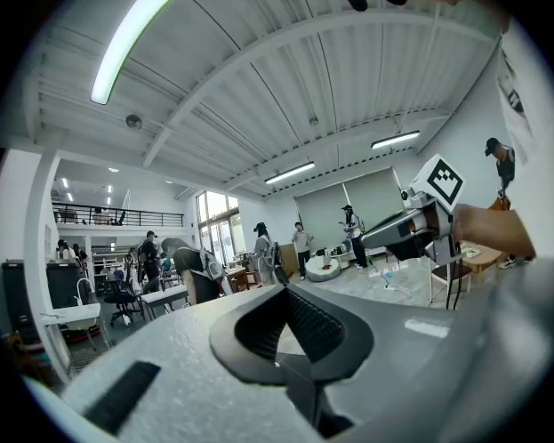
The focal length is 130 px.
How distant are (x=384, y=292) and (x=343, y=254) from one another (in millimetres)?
1889

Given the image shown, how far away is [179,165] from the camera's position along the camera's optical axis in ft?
6.889

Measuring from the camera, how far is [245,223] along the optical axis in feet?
17.242

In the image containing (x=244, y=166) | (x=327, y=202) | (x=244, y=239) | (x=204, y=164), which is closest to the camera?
(x=204, y=164)

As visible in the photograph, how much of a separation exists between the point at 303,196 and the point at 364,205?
2029mm

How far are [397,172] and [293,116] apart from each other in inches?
152.35

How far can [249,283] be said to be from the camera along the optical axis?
2787 mm

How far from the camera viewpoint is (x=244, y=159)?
251.5 centimetres

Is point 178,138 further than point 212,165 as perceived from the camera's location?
No

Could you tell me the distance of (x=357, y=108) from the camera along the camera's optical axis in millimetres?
1547

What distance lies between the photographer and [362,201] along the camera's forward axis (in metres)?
3.806

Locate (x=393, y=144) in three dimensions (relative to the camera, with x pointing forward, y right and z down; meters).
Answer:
(2.607, 3.118, -2.083)

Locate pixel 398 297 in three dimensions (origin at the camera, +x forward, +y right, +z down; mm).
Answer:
(1304, 1658, 1058)

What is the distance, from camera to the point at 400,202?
3.271 m

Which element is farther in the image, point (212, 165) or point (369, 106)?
point (212, 165)

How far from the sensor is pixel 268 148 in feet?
7.652

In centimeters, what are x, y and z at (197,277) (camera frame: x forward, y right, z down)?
(122.5, -81.4, 57.0)

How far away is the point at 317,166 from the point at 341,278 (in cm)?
294.3

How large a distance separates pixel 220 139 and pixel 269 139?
2.647ft

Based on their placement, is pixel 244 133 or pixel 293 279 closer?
pixel 244 133

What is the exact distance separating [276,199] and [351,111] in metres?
3.545

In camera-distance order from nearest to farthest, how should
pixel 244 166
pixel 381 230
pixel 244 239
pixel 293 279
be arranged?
1. pixel 381 230
2. pixel 244 166
3. pixel 293 279
4. pixel 244 239

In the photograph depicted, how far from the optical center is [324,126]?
1.960 m
